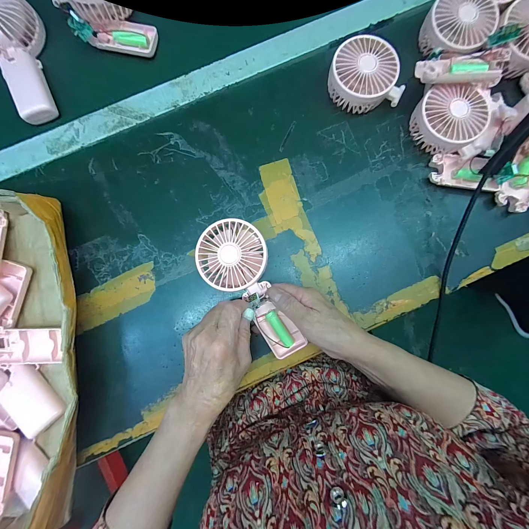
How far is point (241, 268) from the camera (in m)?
0.28
